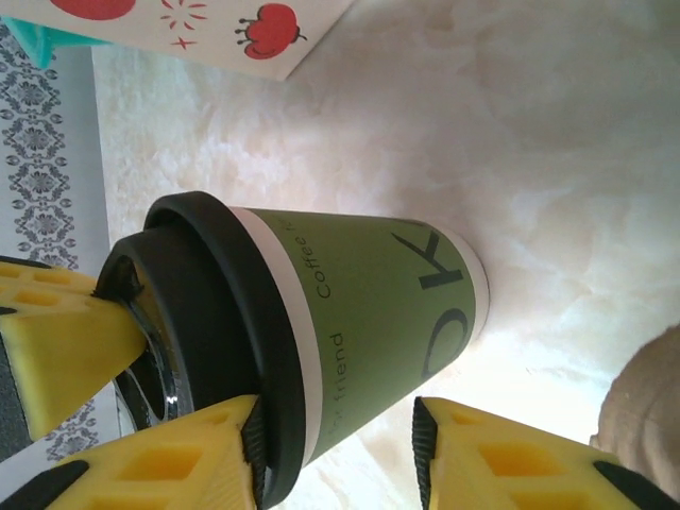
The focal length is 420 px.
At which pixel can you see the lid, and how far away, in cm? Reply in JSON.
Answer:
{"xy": [214, 340], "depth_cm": 9.0}

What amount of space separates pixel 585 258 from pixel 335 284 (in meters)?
0.091

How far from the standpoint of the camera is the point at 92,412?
679 millimetres

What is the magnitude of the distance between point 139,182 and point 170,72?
15.0 cm

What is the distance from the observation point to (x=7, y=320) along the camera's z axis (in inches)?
3.84

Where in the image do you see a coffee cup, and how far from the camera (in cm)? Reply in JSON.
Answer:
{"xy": [372, 308], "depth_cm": 11.3}

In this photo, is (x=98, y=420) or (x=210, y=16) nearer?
(x=210, y=16)

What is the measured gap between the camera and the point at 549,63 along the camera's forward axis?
5.55 inches

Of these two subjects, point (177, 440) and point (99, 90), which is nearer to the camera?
point (177, 440)

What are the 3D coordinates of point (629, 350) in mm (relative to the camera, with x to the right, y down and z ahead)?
(94, 29, 134)

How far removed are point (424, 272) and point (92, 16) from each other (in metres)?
0.168

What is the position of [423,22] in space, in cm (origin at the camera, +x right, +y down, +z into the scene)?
(3.5, -10.0, 17.5)

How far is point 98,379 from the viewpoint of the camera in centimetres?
11.7

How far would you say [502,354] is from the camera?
0.167 meters

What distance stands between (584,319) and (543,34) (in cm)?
9.8

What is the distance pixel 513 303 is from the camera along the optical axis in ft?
0.529

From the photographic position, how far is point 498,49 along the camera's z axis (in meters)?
0.153

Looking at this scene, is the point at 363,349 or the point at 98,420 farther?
the point at 98,420

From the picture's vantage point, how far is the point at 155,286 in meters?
0.092
